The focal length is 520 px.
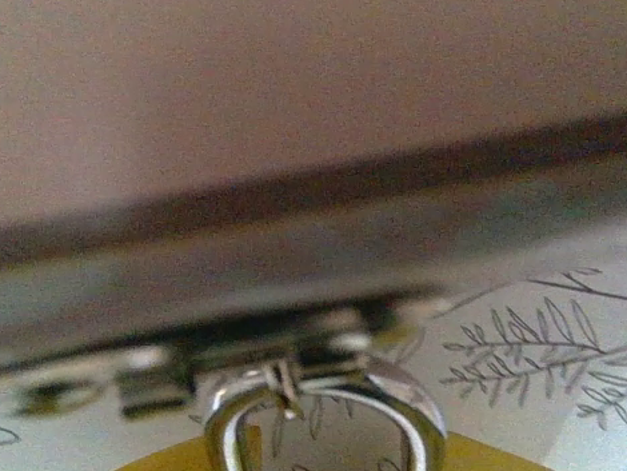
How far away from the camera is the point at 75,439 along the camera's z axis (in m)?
0.10

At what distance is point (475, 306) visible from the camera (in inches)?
3.96

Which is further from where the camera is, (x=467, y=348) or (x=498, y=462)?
(x=467, y=348)

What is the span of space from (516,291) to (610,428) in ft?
0.10

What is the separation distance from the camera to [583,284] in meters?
0.10

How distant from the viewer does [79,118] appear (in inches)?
3.47

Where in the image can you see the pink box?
[295, 87]

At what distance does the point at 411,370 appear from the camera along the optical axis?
9.9 cm

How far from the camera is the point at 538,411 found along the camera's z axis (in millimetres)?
98

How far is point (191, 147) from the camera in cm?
8.8

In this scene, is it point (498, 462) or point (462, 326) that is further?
point (462, 326)

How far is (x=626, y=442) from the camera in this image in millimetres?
97

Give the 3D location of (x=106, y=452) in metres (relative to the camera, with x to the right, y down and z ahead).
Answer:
(-0.039, 0.041, 0.097)

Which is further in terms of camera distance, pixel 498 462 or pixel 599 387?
pixel 599 387

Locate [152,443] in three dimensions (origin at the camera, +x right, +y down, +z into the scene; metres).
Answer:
(-0.030, 0.040, 0.097)

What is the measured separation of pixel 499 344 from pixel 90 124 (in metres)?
0.08

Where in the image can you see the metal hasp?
(162, 374)
